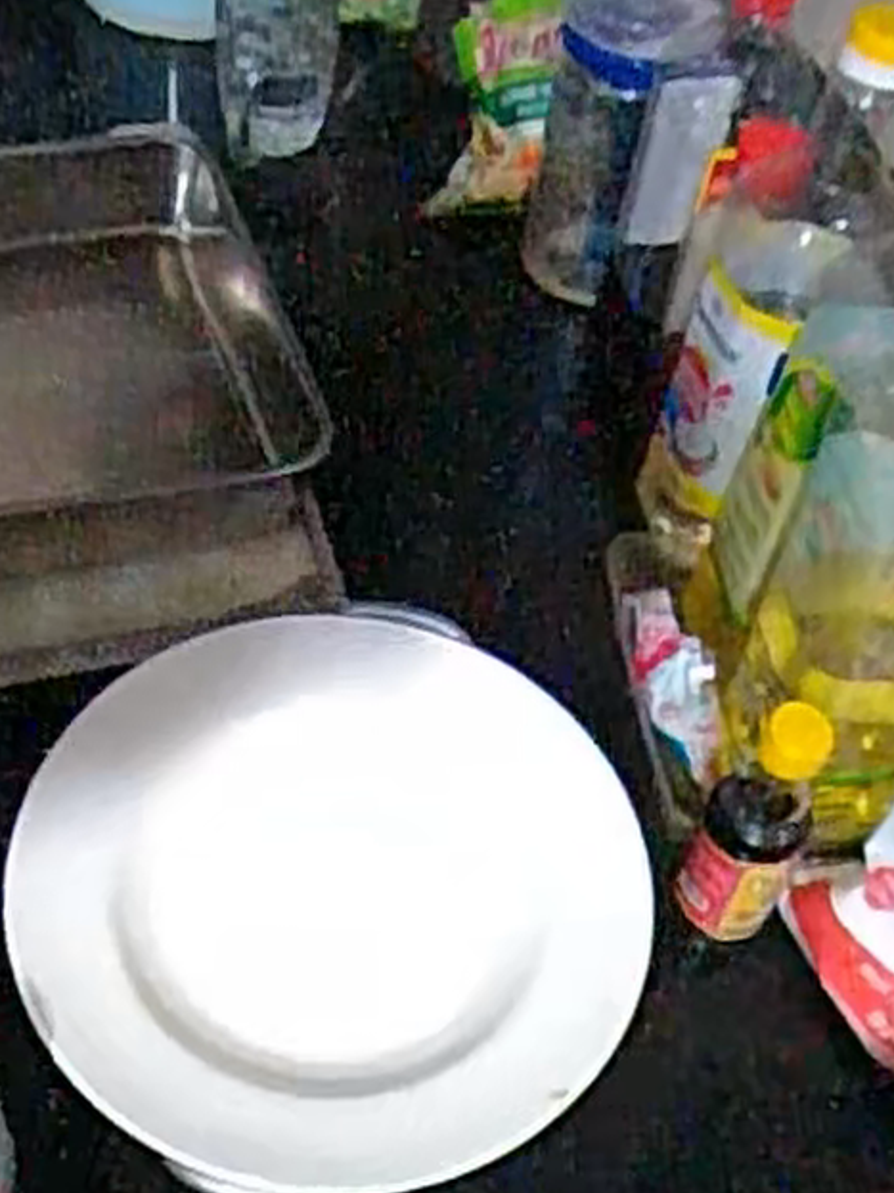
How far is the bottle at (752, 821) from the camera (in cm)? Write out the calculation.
Endpoints: (810, 703), (710, 940)
Actual size ≈ 10.1 cm
Apparent size = √((810 − 710)² + (940 − 703)²) = 257 px
Focal length ≈ 1490 px
Distance = focal length × actual size ÷ apparent size = 1490 × 10.1 ÷ 257 = 58.6 cm
